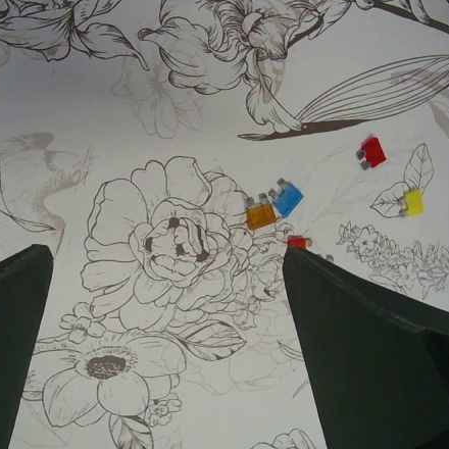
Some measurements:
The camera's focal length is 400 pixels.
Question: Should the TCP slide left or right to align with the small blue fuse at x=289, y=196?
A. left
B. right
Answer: B. right

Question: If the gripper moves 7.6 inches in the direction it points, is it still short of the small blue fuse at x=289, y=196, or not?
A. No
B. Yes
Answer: A. No

